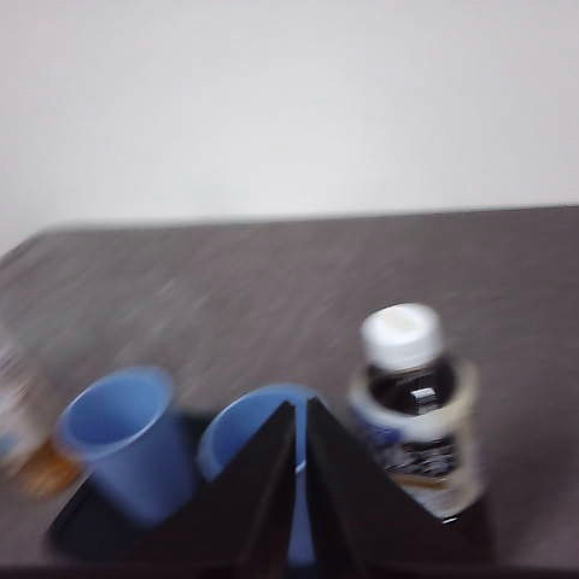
How far is the dark bottle @ (415, 411) from where the fingertips are? -> Roughly 137 mm.
